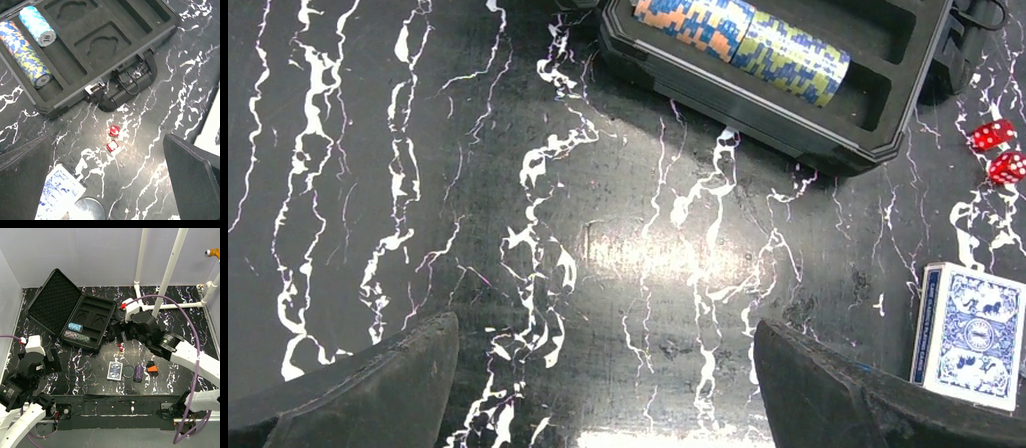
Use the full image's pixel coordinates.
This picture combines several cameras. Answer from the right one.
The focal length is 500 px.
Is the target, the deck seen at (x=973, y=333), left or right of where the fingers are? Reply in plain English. In the photo, the deck seen at (x=973, y=333) is found to the right of the gripper.
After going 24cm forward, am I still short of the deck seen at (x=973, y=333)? No
